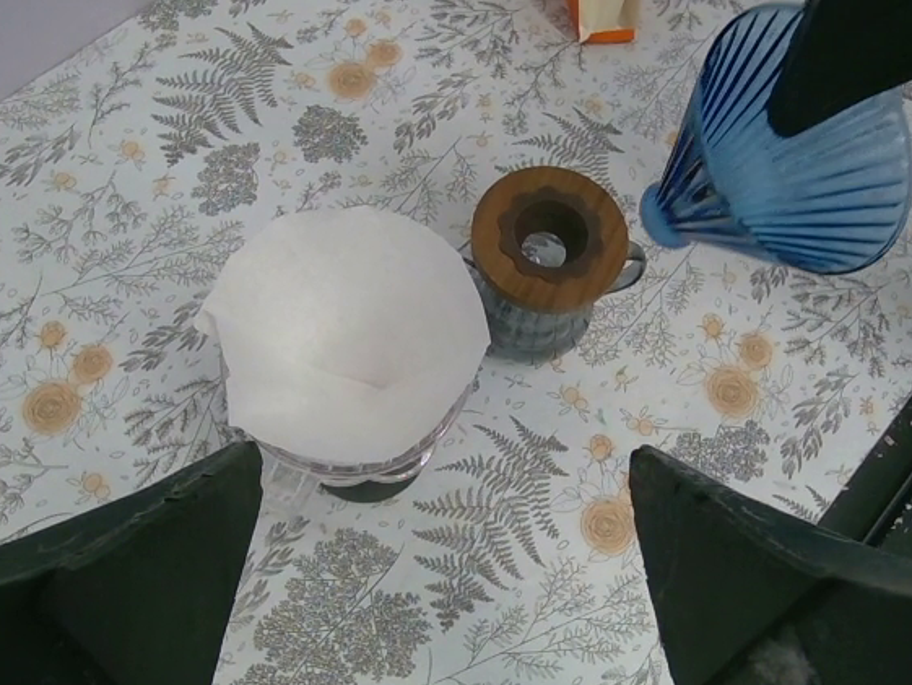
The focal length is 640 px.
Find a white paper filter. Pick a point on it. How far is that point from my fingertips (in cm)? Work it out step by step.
Where the fingertips would meet: at (441, 459), depth ≈ 14.9 cm
White paper filter: at (347, 322), depth ≈ 25.9 cm
Ahead = object depth - fingertip depth = 25.9 - 14.9 = 11.0 cm
Right of the fingertips ≈ -4.0 cm
Down from the fingertips ≈ -4.1 cm
Total distance = √(ahead² + right² + down²) = √(11.0² + (-4.0)² + (-4.1)²) = 12.4 cm
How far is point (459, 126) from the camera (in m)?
0.545
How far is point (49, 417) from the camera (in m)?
0.452
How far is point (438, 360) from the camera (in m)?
0.246
